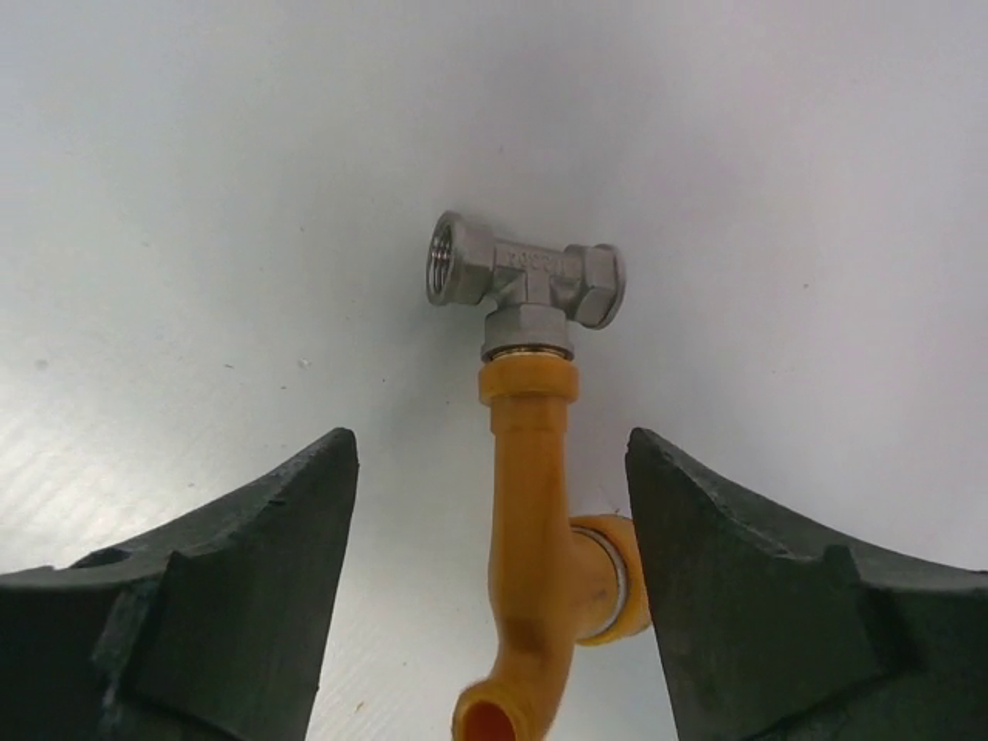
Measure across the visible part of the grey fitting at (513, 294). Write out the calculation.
Physical size ≈ 5.8 cm
Edge pixels: (426, 276), (613, 316)
Size in the image = √((613 - 426)² + (316 - 276)²) = 191 px
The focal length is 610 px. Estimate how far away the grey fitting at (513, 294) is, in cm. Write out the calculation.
Distance from the camera = focal length × physical size / size in the image = 610 × 5.8 / 191 = 18.5 cm
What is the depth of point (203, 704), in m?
0.072
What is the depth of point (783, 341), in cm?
23.6
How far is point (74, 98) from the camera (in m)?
0.145
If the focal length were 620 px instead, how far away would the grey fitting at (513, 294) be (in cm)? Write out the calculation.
Distance from the camera = focal length × physical size / size in the image = 620 × 5.8 / 191 = 18.8 cm
